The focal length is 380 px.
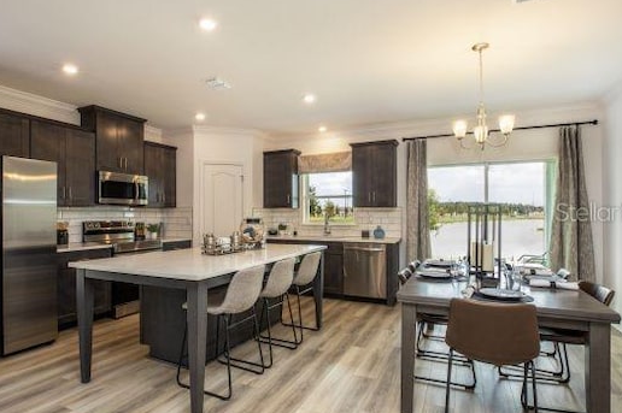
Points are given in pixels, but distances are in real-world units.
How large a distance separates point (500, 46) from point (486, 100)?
1.66 m

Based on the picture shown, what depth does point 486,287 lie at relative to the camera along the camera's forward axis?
2.81 metres

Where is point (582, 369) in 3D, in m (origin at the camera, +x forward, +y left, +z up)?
(3.29, -2.23, -1.35)

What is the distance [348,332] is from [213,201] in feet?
10.2

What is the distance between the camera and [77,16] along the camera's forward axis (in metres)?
2.54

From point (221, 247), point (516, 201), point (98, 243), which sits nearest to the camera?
point (221, 247)

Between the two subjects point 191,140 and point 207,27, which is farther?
point 191,140

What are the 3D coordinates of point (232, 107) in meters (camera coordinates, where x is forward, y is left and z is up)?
(4.94, 1.05, 1.30)

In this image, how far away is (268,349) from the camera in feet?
11.8

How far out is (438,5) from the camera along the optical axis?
260cm

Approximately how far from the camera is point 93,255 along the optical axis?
4.22 metres

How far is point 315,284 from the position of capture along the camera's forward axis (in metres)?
4.30

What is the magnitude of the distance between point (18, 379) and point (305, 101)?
397 centimetres

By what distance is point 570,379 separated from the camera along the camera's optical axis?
3.10 m

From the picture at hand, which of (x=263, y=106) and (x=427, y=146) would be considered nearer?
(x=263, y=106)

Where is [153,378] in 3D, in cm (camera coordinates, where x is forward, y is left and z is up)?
(287, 124, -136)

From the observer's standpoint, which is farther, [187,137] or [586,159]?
[187,137]

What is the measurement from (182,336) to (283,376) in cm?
92

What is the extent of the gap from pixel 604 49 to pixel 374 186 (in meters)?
3.07

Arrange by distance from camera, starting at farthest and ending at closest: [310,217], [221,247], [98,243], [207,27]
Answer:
1. [310,217]
2. [98,243]
3. [221,247]
4. [207,27]

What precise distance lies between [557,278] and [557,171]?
2800 mm

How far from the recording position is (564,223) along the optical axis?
5.10m

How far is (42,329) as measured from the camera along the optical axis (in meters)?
3.43
